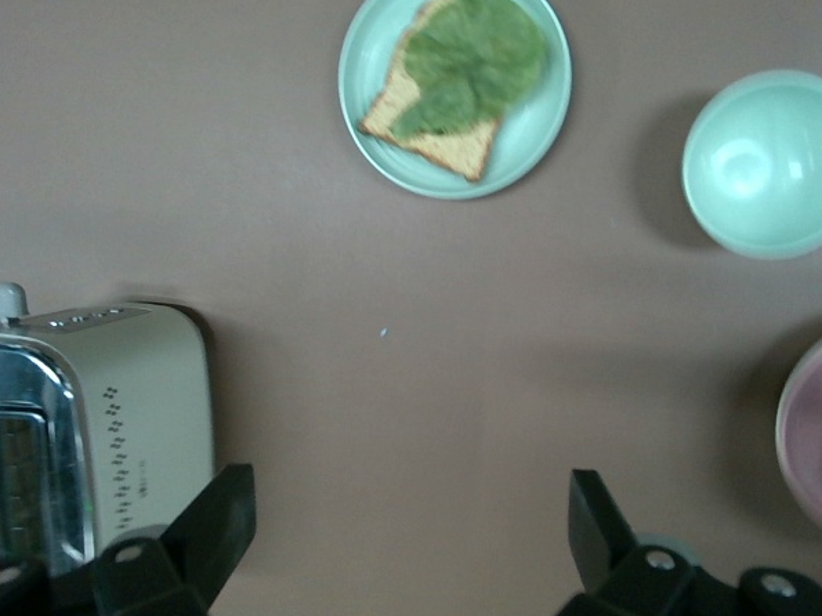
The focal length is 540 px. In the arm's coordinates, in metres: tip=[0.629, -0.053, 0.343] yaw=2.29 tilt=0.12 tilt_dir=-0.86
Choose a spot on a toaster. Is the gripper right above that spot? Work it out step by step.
Toaster: pixel (112, 416)
Spot straight below the gripper: (479, 329)
Offset right in the picture ≈ -0.269 m
Offset up in the picture ≈ -0.045 m
Picture right, in the arm's axes = (cos(yaw), sin(yaw)) = (cos(2.29), sin(2.29)) = (-0.659, 0.752)
Picture up, in the arm's axes = (-sin(yaw), cos(yaw)) = (-0.752, -0.659)
Move = offset right × picture right + offset up × picture up = -0.269 × (-0.659, 0.752) + (-0.045) × (-0.752, -0.659) = (0.211, -0.173) m
New position = tip + move = (0.629, -0.053) + (0.211, -0.173) = (0.840, -0.226) m
Length of the move = √(0.211² + (-0.173)²) = 0.273 m
Lined up (within 0.02 m)? 0.273 ≥ 0.02, so no
